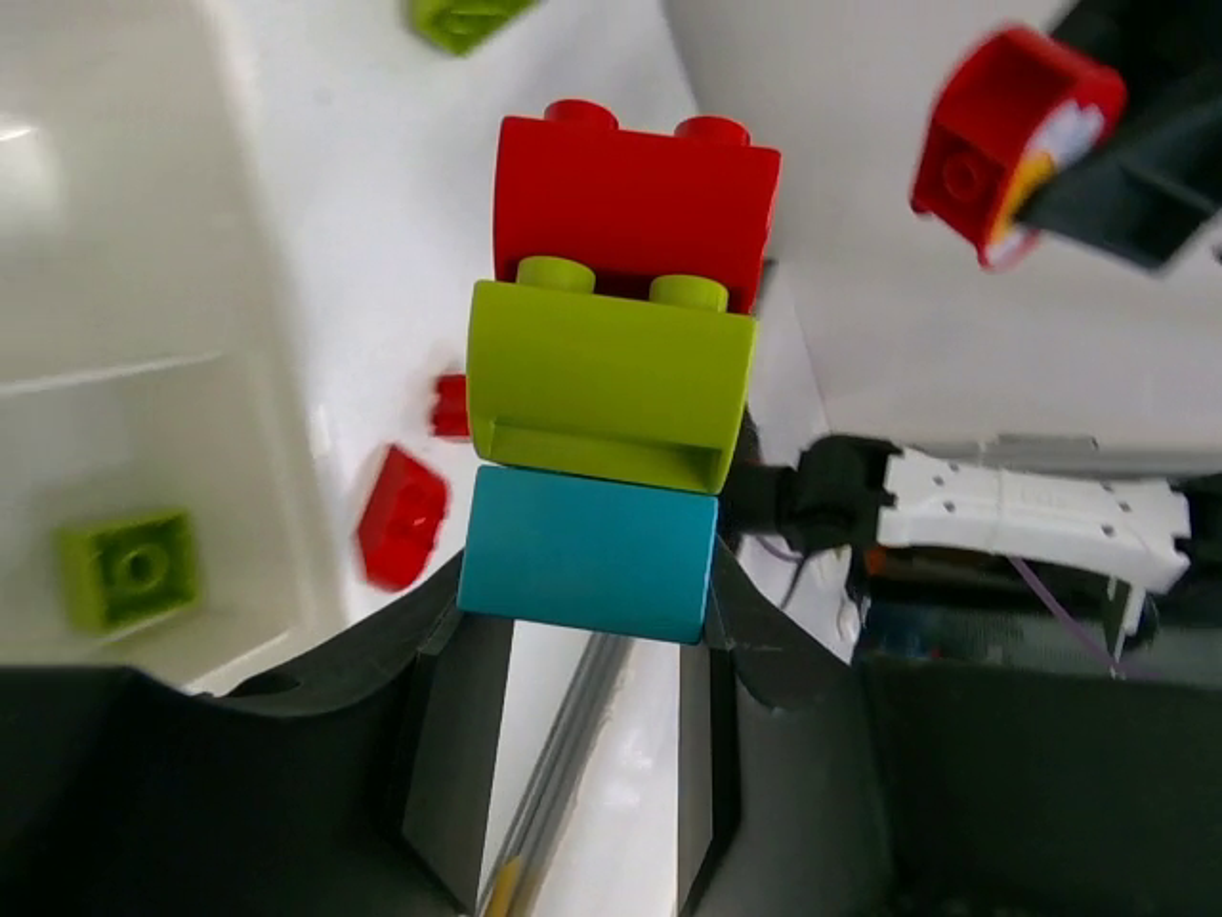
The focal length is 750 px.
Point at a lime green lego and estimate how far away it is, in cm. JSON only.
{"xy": [596, 386], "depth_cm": 8.7}
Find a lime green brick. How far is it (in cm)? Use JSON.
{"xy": [455, 27], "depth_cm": 34.9}
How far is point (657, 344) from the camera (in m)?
0.084
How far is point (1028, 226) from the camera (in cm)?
21.8
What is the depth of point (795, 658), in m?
0.084
